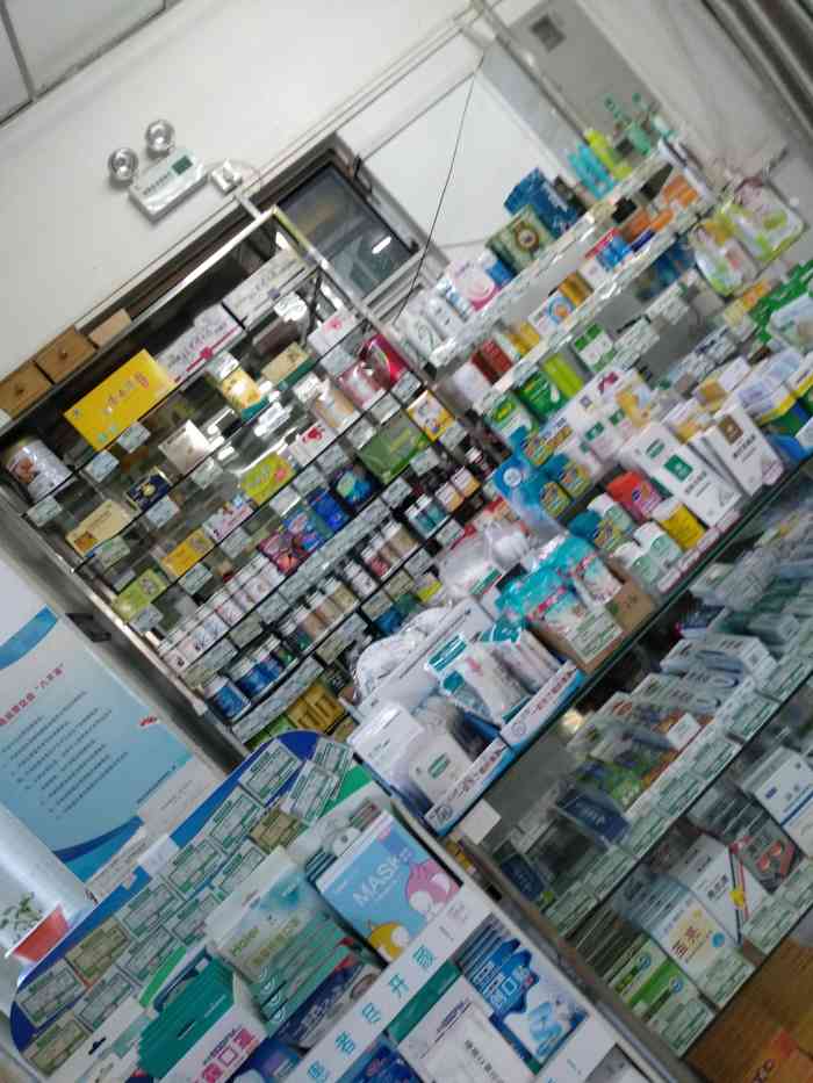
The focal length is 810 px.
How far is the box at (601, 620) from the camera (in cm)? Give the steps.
Endpoints: (555, 651), (630, 579)
Actual size: about 17.5 cm
Apparent size = sqrt((630 - 555)^2 + (651 - 579)^2) = 104 px
Distance = focal length * actual size / apparent size = 810 * 17.5 / 104 = 136.3 cm
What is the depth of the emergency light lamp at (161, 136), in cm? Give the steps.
Endpoints: (159, 119), (159, 158)
Actual size: about 13.6 cm
Apparent size = 158 - 119 = 39 px
Distance = focal length * actual size / apparent size = 810 * 13.6 / 39 = 282.5 cm
